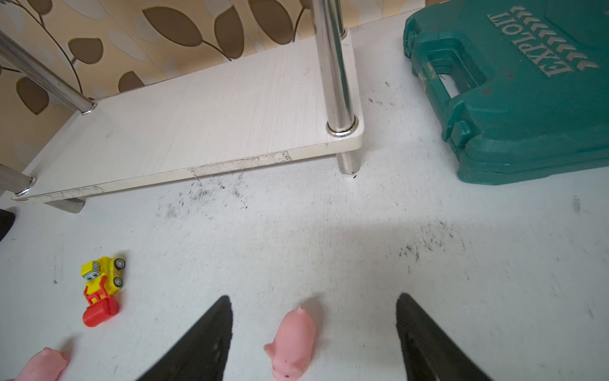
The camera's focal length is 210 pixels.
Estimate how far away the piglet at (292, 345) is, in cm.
15.5
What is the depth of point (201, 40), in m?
0.472
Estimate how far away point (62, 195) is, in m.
0.302
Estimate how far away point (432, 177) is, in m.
0.229
